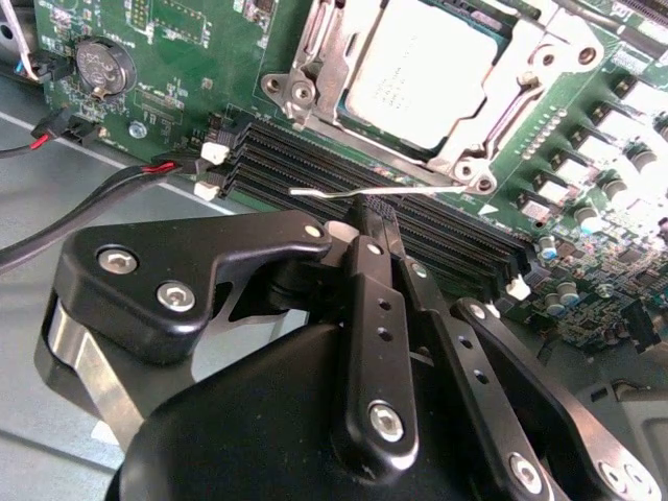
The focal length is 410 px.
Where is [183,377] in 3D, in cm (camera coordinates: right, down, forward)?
(-2.6, 2.2, 7.1)

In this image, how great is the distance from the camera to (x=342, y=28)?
0.14 meters

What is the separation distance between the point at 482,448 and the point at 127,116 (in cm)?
18.6

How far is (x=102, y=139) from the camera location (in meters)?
0.19

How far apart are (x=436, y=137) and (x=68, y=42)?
152 millimetres

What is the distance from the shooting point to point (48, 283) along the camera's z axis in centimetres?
15.1

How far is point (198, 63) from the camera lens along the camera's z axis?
0.524ft

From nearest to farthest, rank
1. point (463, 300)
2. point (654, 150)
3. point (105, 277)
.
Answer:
point (105, 277) → point (463, 300) → point (654, 150)

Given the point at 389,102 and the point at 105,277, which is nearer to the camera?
the point at 105,277

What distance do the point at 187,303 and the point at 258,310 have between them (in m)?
0.04

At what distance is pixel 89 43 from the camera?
15.6cm

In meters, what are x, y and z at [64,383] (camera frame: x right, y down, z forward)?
(-0.052, 0.026, 0.080)

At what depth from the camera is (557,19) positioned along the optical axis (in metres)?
0.13

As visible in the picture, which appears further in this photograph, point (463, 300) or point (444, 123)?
point (444, 123)

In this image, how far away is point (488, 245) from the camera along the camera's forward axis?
18.8cm

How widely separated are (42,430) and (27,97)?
15.8 centimetres

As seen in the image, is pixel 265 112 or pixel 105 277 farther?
pixel 265 112

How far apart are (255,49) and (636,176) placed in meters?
0.15

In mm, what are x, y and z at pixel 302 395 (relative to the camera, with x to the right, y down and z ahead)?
(-5, 25, 71)

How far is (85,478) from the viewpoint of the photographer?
0.11 meters

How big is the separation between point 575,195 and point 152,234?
0.16 meters

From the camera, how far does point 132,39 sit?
159 millimetres

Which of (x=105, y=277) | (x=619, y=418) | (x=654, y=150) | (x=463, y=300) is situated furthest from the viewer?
(x=619, y=418)
